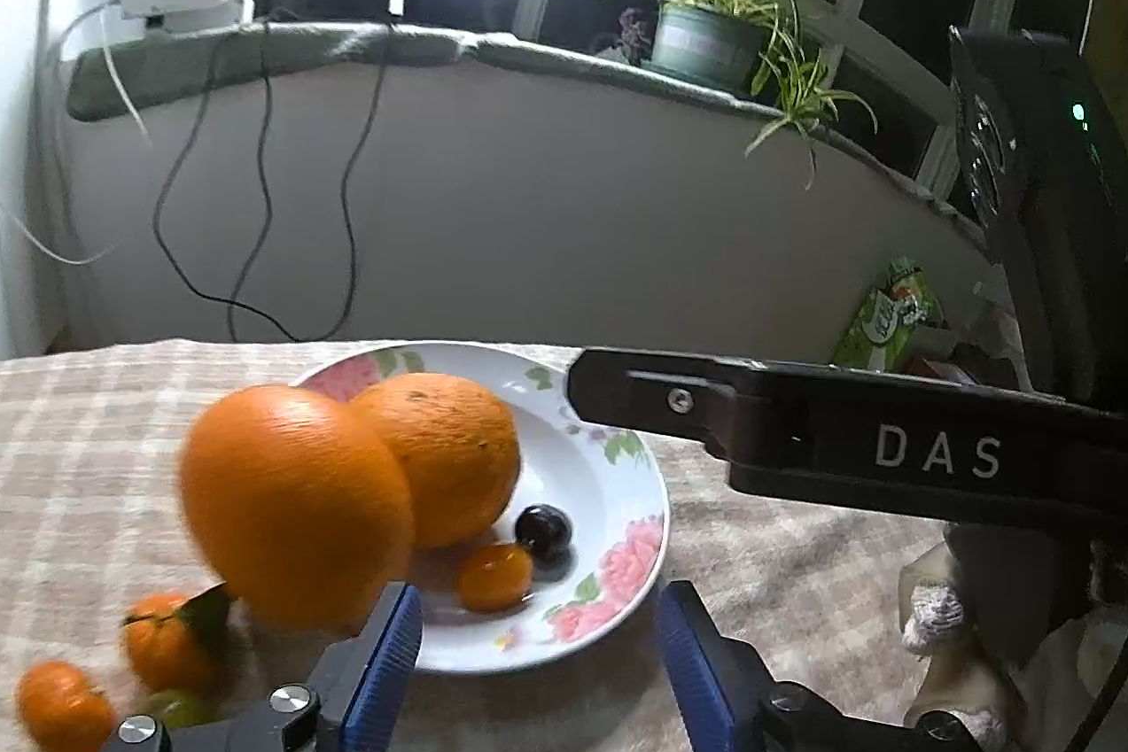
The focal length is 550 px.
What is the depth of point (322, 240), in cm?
51.8
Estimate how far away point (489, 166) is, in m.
0.521
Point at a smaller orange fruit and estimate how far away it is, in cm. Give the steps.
Position in the image: (493, 581)
Endpoints: (458, 578), (531, 578)
Apparent span = 531 - 458 = 73 px
Actual span: about 2.7 cm
Distance = focal length * actual span / apparent span = 550 * 2.7 / 73 = 20.3 cm
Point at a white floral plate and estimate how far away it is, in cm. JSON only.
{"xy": [602, 476], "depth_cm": 25.1}
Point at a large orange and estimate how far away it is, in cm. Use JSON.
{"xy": [449, 433], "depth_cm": 18.8}
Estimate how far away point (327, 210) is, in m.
0.494
